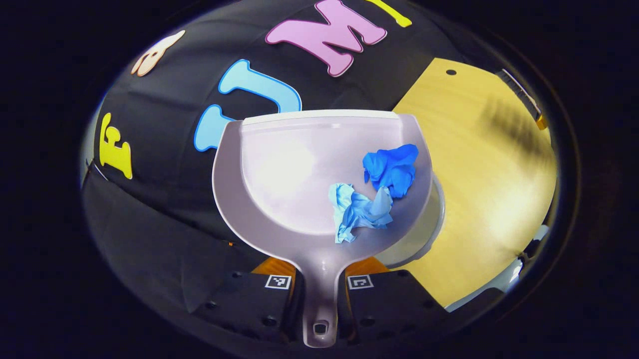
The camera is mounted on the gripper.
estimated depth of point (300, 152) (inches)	5.9
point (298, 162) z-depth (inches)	5.9
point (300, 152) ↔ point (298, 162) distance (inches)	0.4
